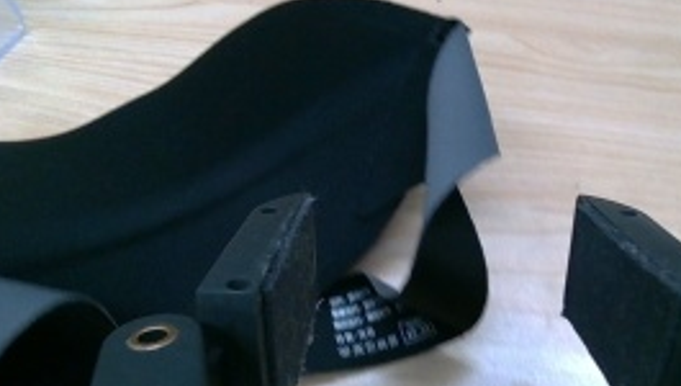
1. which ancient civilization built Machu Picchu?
The Inca built Machu Picchu in the 15th century.
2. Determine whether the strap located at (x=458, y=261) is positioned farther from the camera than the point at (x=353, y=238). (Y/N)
N
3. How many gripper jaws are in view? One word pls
Two
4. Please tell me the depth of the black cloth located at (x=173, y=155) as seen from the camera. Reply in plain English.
About 8.6 in from the camera.
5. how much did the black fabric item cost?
Can't tell from the photo.
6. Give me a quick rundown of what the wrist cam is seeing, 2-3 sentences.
A black, fabric-like item with a grey underside is lying curled and folded on a light wood-grain surface. Part of it has small white printed text. Two dark gripper jaws are open in the foreground, and a bit of something clear shows in the top left corner.
